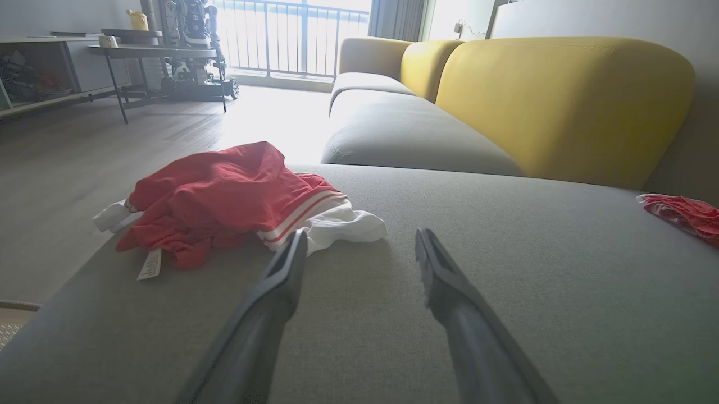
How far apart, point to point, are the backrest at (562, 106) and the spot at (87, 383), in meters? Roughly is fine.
A string stretched from the backrest at (562, 106) to the spot at (87, 383) would measure 0.95 meters.

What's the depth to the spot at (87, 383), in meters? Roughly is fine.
The spot at (87, 383) sits 0.18 meters from the camera.

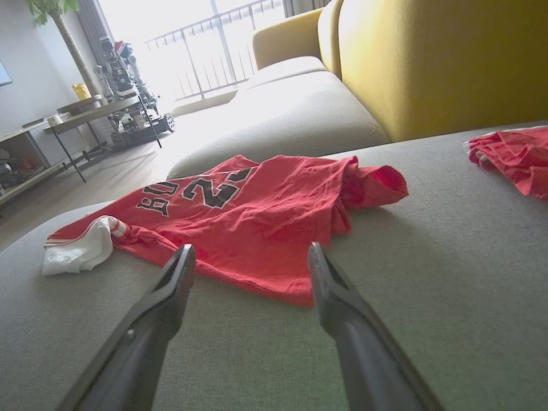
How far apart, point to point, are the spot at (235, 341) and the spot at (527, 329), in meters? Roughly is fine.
A string stretched from the spot at (235, 341) to the spot at (527, 329) would measure 0.18 meters.

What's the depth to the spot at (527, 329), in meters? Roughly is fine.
The spot at (527, 329) sits 0.18 meters from the camera.

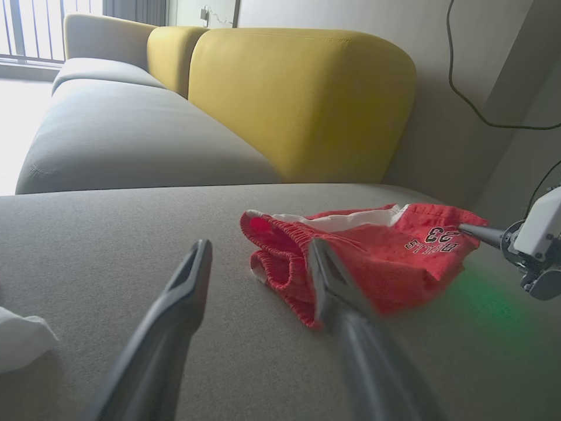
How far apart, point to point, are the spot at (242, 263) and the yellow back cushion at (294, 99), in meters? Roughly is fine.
A string stretched from the spot at (242, 263) to the yellow back cushion at (294, 99) would measure 0.56 meters.

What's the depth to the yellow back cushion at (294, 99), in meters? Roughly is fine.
The yellow back cushion at (294, 99) sits 0.74 meters from the camera.

